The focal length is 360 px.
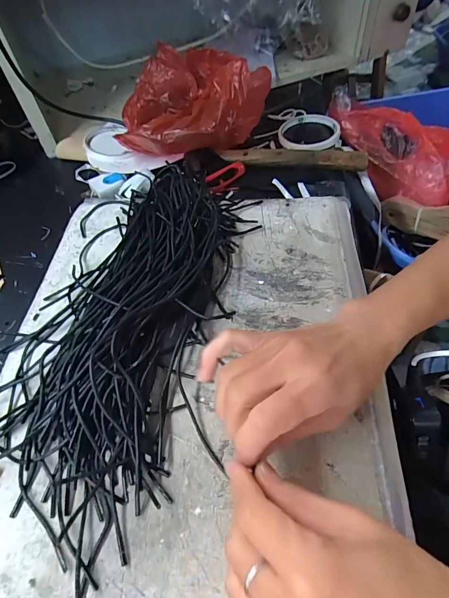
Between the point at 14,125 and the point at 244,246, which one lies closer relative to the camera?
the point at 244,246

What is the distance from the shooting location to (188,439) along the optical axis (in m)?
0.26

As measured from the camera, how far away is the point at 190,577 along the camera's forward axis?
8.31 inches

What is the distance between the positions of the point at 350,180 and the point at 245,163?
0.14 meters

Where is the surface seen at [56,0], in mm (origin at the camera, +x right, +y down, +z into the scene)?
(-319, -566, 684)

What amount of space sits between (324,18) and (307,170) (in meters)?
0.33

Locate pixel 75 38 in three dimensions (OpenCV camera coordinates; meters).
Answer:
(-0.328, -0.576, 0.798)

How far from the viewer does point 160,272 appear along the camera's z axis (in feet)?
1.01

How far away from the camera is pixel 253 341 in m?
0.24

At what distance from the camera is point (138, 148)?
1.594 ft

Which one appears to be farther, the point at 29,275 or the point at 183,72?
the point at 183,72

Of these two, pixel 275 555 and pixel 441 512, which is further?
pixel 441 512

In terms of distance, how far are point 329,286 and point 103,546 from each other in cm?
26.0

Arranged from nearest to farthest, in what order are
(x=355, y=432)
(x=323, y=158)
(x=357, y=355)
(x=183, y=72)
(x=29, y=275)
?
(x=357, y=355) < (x=355, y=432) < (x=29, y=275) < (x=323, y=158) < (x=183, y=72)

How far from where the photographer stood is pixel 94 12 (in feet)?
2.33

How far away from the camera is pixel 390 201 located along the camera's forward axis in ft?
2.06

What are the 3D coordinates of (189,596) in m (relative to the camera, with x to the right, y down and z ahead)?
(-0.020, 0.170, 0.206)

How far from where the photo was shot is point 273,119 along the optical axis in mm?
564

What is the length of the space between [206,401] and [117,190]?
1.041 ft

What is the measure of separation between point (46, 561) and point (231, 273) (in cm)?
25.3

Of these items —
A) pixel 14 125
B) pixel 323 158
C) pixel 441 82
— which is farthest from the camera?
pixel 441 82

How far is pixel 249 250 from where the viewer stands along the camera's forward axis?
367 mm

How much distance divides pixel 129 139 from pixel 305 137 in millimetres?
270
